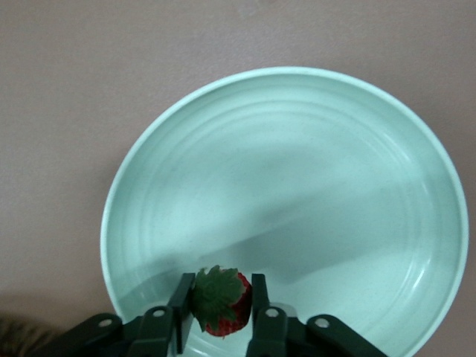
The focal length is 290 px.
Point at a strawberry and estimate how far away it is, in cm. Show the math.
Location: (221, 300)
Edges: (214, 335), (227, 269)
Span in the image = sqrt((227 - 214)^2 + (335 - 269)^2) = 67 px
Physical span ≈ 3.0 cm
Depth = focal length * physical span / span in the image = 290 * 3.0 / 67 = 13.0 cm
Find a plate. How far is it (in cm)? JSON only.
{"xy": [312, 149], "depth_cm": 16.2}
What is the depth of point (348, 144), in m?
0.160
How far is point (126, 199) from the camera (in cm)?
15.2
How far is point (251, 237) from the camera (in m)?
0.173
